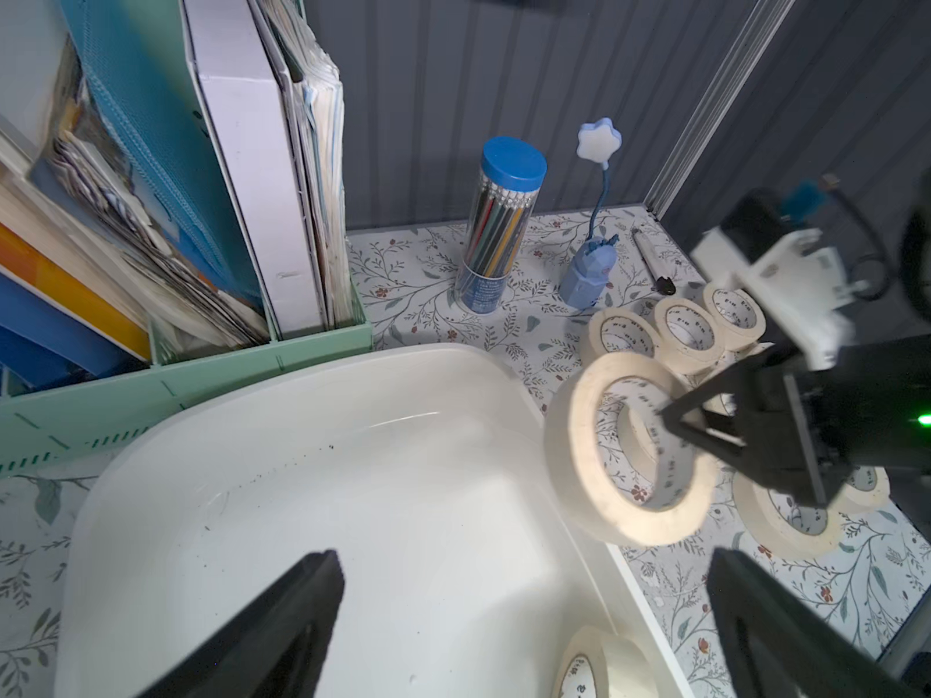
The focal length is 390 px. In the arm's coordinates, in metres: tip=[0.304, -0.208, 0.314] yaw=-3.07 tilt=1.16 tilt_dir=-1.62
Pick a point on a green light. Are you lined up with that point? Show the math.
Green light: at (928, 420)
Spot straight below the gripper: (422, 650)
Error right in the image: about 0.188 m
Error up in the image: about 0.064 m
Image right, in the arm's axes = (cos(yaw), sin(yaw)) = (cos(-3.07), sin(-3.07)) = (-0.997, -0.072)
Image up, in the arm's axes = (-sin(yaw), cos(yaw)) = (0.072, -0.997)
Move = error right * image right + error up * image up = 0.188 * (-0.997, -0.072) + 0.064 * (0.072, -0.997) = (-0.183, -0.077) m
Target = tip + move = (0.304, -0.208) + (-0.183, -0.077) = (0.121, -0.285) m
Distance to move = sqrt((-0.183)^2 + (-0.077)^2) = 0.199 m
Lined up (within 0.02 m)? 0.199 >= 0.02, so no
